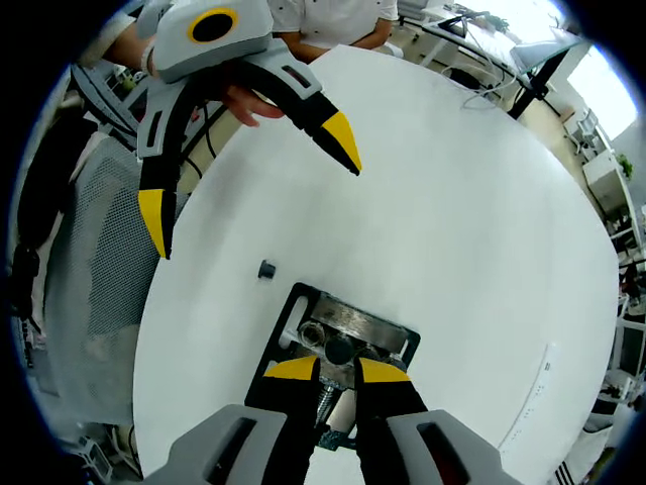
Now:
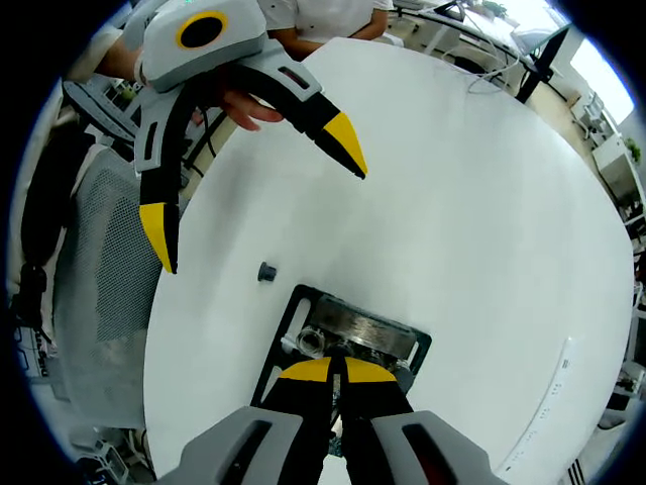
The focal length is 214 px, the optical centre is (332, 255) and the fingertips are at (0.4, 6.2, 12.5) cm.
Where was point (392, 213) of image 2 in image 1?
[384, 215]
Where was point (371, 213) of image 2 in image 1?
[365, 214]
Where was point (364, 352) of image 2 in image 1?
[360, 345]
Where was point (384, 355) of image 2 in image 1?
[378, 348]
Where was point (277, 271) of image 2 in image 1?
[276, 269]
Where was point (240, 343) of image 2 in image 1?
[237, 337]
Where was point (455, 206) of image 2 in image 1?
[444, 211]
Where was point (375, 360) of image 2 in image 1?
[372, 353]
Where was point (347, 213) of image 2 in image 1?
[342, 213]
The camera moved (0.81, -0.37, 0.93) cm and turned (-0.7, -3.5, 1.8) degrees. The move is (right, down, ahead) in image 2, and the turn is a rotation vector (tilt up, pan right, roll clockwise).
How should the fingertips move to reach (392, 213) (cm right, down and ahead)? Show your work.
In image 1: (384, 215)
Lens distortion: small
With the camera's turn undone = (384, 215) rotated by (0.7, 3.5, -1.8) degrees = (397, 210)
Shift in x = 397 - 392 = 5 px, too small to triangulate
Depth ≈ 20.7 cm
Right of the camera ≈ 6.0 cm
Down from the camera ≈ -4.2 cm
From the fingertips = (right, down, depth) - fingertips = (6.0, -4.2, 20.7) - (0.4, 6.2, 12.5) = (5.6, -10.4, 8.2) cm
Between the fingers? no
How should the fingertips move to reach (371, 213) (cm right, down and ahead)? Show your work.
In image 1: (365, 214)
Lens distortion: small
With the camera's turn undone = (365, 214) rotated by (0.7, 3.5, -1.8) degrees = (377, 210)
Shift in x = 377 - 371 = 6 px, too small to triangulate
Depth ≈ 20.8 cm
Right of the camera ≈ 3.9 cm
Down from the camera ≈ -4.2 cm
From the fingertips = (right, down, depth) - fingertips = (3.9, -4.2, 20.8) - (0.4, 6.2, 12.5) = (3.5, -10.4, 8.3) cm
Between the fingers? no
